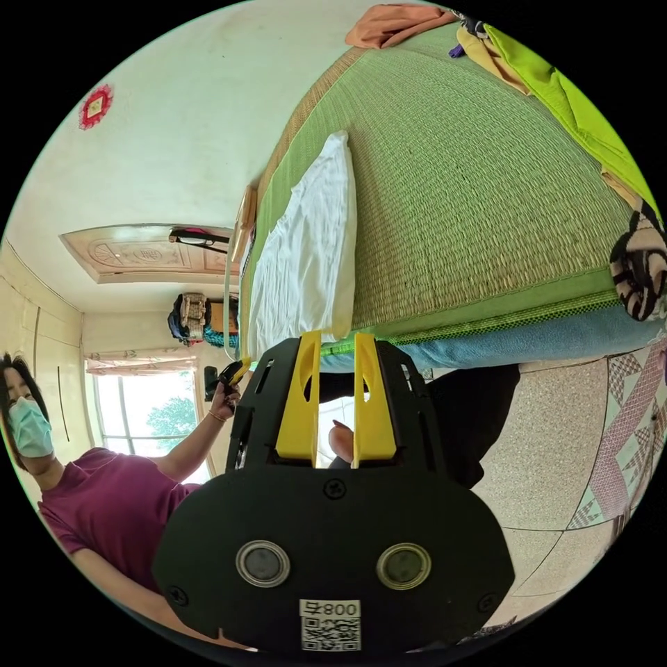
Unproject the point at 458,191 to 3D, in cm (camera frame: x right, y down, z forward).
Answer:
(9.9, -11.8, 11.0)

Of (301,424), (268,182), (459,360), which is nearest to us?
(301,424)

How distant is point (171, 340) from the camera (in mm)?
2280

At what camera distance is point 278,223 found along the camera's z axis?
470 millimetres

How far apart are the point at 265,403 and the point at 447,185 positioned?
20.4cm

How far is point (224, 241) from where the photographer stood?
3.884ft

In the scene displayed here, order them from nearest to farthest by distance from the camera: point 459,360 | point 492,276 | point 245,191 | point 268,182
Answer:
1. point 492,276
2. point 459,360
3. point 268,182
4. point 245,191

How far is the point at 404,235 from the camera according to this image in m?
0.16

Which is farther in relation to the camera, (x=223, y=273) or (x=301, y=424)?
(x=223, y=273)

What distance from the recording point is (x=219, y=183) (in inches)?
29.87

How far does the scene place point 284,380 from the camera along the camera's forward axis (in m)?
0.08

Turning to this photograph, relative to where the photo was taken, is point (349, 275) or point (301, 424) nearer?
point (301, 424)

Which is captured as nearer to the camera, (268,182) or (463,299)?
(463,299)

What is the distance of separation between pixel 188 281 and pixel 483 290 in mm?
2437

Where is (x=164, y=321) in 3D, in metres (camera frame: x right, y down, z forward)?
(-2.559, -0.271, 2.237)

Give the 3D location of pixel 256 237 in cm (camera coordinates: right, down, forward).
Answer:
(-36.3, -46.2, 77.8)

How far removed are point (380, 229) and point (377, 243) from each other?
16mm

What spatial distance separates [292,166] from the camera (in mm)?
438

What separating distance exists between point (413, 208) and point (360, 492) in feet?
0.68

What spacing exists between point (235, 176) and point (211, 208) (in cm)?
30.5

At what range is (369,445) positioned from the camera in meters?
0.06

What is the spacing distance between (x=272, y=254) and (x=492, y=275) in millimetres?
534

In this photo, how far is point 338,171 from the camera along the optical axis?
0.23 metres
